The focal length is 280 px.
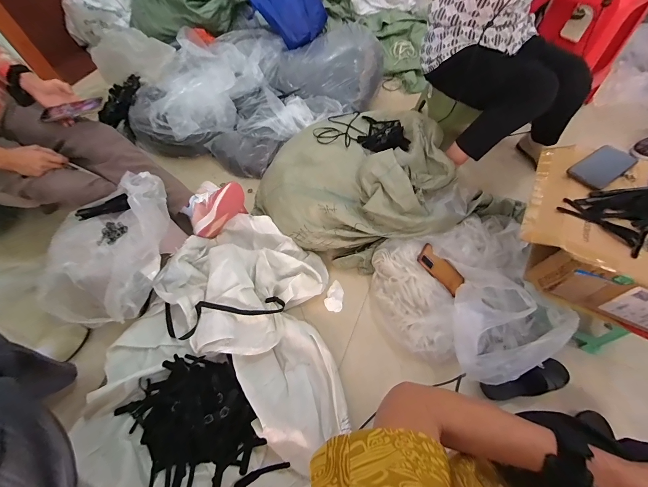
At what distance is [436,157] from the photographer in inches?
36.46

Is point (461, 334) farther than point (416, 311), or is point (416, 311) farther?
point (416, 311)

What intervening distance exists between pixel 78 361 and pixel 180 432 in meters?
0.383

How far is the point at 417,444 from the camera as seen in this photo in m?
0.230

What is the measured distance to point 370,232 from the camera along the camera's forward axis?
2.683 feet

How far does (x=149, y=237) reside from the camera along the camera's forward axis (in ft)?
2.411

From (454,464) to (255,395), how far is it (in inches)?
19.72

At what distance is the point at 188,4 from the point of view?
142.3cm

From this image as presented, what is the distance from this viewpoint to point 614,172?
0.715 m

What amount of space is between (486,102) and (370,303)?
2.354 feet

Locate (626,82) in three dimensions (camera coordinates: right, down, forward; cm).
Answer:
(123.2, -65.5, 116.0)

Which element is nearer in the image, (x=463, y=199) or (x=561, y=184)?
(x=561, y=184)

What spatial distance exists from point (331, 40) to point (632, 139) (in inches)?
57.86

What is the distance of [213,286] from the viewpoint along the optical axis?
800 mm

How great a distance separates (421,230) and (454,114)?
0.658 meters

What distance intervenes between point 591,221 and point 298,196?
0.687 metres

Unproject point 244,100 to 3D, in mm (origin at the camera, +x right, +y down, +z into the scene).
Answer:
(-346, -619, 1233)

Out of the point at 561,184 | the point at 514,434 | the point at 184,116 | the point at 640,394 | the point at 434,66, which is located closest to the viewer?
the point at 514,434

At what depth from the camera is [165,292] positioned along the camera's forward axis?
2.766 ft

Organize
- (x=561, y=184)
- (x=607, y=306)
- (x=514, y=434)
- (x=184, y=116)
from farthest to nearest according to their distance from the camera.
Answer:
1. (x=184, y=116)
2. (x=561, y=184)
3. (x=607, y=306)
4. (x=514, y=434)

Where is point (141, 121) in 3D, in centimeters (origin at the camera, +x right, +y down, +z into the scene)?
(-67.4, -44.9, 105.1)

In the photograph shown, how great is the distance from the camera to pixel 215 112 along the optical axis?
1101 mm
